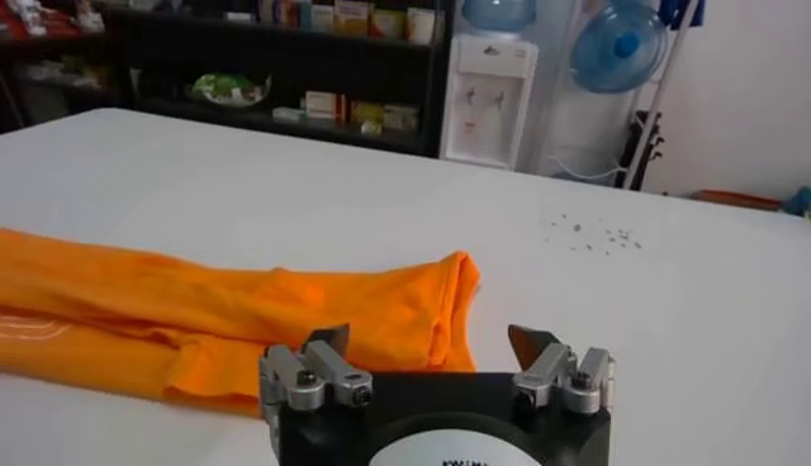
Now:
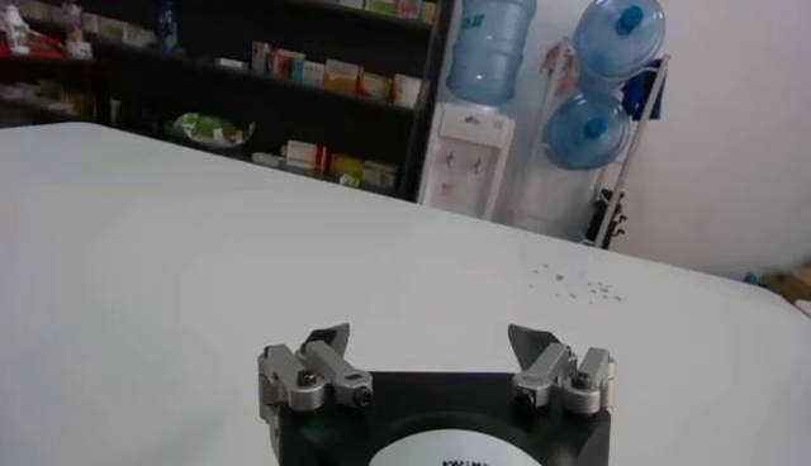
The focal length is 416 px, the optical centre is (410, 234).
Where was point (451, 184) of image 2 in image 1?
[474, 121]
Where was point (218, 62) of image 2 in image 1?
[226, 17]
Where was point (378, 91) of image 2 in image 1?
[391, 29]
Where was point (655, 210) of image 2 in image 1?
[697, 128]
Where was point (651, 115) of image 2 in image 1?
[692, 23]
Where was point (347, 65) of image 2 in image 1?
[357, 4]
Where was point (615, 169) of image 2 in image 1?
[650, 88]
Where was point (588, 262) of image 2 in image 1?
[610, 207]
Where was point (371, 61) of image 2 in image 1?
out of view
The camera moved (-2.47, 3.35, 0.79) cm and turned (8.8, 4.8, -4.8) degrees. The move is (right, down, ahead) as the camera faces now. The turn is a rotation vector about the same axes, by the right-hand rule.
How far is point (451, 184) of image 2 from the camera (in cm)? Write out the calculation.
Same point in image 1: (474, 121)
Lens distortion: small
Corrected for the turn = (474, 121) rotated by (-8.8, -4.8, 4.8) degrees = (444, 192)
Disparity in y = 192 − 184 = 8 px, too small to triangulate
Depth ≈ 162.7 cm
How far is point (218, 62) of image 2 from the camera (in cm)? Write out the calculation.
Same point in image 1: (226, 17)
Lens distortion: small
Corrected for the turn = (226, 17) rotated by (-8.8, -4.8, 4.8) degrees = (213, 71)
Disparity in y = 71 − 62 = 9 px, too small to triangulate
Depth ≈ 181.9 cm
